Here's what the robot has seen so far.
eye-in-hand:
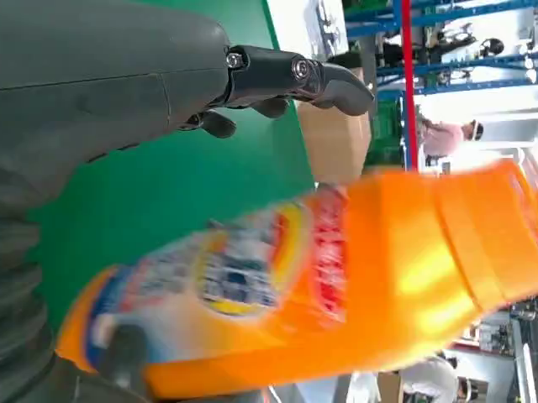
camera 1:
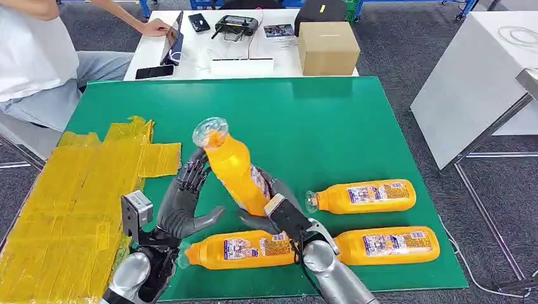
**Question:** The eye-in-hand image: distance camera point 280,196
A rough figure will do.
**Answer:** Roughly 689 millimeters from the viewpoint.

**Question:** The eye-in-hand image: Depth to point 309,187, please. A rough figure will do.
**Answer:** 842 millimeters.

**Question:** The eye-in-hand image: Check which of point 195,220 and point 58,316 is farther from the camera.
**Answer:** That's point 195,220.

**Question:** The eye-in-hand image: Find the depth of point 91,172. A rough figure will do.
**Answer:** 320 millimeters, roughly.

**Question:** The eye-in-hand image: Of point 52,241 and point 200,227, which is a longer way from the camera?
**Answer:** That's point 200,227.

